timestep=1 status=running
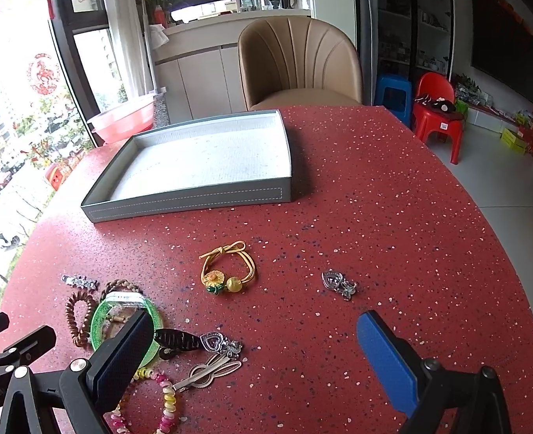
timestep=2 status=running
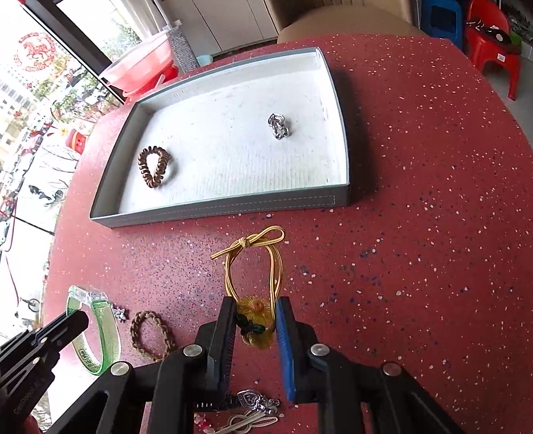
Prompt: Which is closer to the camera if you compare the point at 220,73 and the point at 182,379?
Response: The point at 182,379.

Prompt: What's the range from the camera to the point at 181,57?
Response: 115.4 cm.

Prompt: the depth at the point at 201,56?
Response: 131.2 cm.

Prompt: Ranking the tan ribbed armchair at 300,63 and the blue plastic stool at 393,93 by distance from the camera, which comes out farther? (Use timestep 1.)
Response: The blue plastic stool.

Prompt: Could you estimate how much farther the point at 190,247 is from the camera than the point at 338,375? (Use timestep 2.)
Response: 16.1 cm.

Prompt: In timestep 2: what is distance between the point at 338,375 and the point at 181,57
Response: 157.9 cm.

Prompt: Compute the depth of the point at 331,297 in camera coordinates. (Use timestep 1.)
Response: 19.1 cm.

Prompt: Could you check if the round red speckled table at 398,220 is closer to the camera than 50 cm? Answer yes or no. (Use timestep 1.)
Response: Yes.

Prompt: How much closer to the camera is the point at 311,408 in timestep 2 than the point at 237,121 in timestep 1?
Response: 27.2 cm.

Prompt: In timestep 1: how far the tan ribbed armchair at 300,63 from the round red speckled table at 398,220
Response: 100.4 cm.

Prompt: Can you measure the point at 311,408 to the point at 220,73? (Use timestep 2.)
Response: 38.4 cm.

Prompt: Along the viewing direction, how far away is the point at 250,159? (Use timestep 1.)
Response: 34.3 cm.

